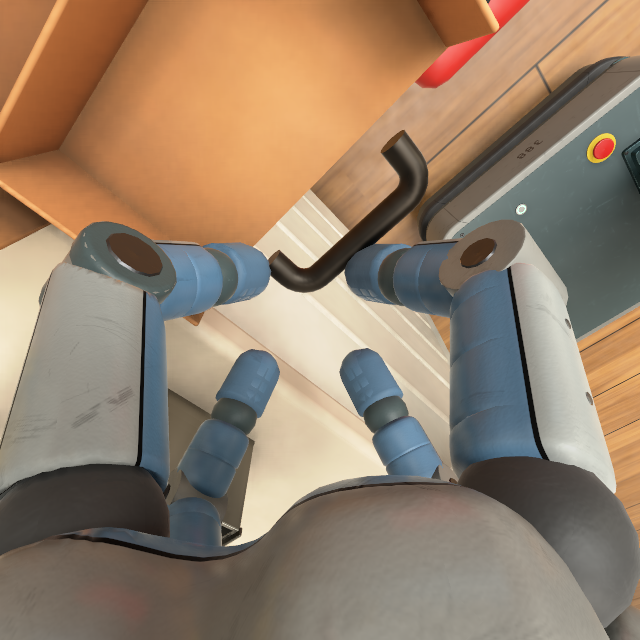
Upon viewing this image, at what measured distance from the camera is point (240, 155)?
14.3 cm

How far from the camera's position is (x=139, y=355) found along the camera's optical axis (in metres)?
0.063

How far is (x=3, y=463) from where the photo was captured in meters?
0.047

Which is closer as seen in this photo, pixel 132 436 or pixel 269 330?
pixel 132 436

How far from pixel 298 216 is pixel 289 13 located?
0.467m

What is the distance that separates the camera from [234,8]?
11.9cm

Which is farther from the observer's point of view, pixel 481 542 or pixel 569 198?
pixel 569 198

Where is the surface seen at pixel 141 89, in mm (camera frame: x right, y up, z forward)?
(-64, 83, 130)

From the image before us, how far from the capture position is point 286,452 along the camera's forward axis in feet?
0.839

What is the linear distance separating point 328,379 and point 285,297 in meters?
0.094

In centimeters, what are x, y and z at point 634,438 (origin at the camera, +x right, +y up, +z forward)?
(125.2, -47.2, 144.7)

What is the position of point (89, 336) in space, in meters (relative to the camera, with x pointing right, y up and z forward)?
(-0.038, -0.003, 0.060)

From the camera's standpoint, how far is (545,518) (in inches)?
1.71

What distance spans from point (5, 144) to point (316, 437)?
0.213 metres

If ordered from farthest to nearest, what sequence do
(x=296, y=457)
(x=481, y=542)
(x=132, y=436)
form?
1. (x=296, y=457)
2. (x=132, y=436)
3. (x=481, y=542)

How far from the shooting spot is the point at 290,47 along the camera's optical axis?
4.91 inches

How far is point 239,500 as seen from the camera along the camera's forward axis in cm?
21.0

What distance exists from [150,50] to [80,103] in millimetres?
31

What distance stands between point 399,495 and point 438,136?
973 mm

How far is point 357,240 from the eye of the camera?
5.28 inches

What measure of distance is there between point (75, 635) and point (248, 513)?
29.6cm

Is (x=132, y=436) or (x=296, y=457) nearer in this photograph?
(x=132, y=436)

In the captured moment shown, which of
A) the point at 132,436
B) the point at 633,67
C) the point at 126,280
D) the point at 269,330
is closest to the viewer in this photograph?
the point at 132,436
